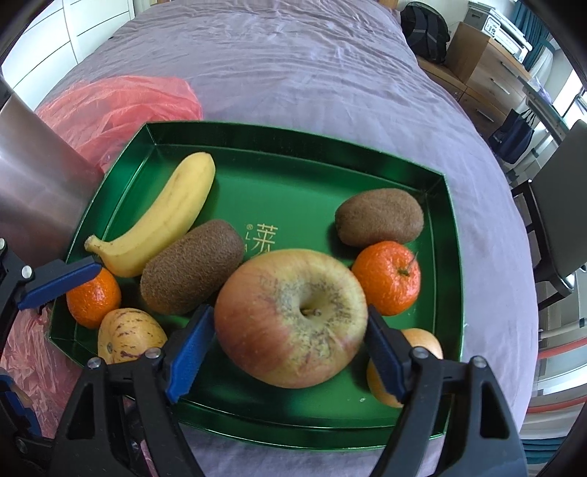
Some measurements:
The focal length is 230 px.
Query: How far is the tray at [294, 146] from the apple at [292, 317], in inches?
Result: About 5.9 in.
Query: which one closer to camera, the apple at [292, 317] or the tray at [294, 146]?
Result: The apple.
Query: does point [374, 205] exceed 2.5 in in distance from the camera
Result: Yep.
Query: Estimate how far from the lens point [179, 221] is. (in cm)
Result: About 13.6 cm.
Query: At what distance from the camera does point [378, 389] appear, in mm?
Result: About 107 mm.
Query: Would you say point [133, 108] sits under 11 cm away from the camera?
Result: Nope.
